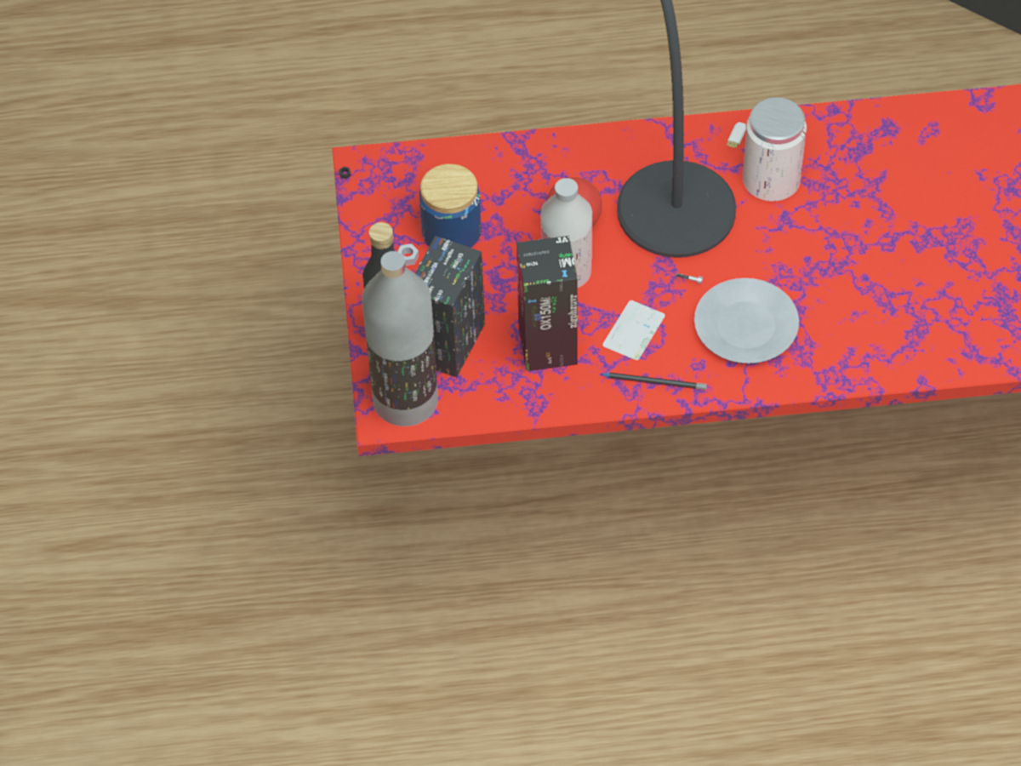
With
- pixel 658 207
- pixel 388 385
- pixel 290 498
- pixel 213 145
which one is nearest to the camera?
pixel 388 385

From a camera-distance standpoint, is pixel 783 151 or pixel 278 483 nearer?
pixel 783 151

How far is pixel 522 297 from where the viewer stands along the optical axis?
352.3 centimetres

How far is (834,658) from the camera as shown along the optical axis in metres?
4.087

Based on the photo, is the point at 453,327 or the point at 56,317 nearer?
the point at 453,327

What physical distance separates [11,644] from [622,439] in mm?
1017

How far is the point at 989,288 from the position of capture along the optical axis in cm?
370.0

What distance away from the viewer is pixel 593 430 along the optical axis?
3603 mm

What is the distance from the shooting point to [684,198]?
3.775 m

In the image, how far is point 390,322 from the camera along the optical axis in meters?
3.395

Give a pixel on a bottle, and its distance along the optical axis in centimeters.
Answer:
(400, 344), 343.0 centimeters

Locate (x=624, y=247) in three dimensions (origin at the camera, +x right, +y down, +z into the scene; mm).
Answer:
(159, -190, 3751)

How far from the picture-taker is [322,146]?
467.1 centimetres

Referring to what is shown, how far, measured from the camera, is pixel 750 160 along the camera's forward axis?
3.742 metres

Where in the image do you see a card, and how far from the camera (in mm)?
(634,330), 3669 mm

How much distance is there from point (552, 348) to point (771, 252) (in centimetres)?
36.5

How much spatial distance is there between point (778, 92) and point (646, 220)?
104.7 centimetres

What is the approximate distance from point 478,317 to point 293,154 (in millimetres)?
1124

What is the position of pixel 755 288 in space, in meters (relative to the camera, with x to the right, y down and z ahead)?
(0.337, -0.131, 3.692)
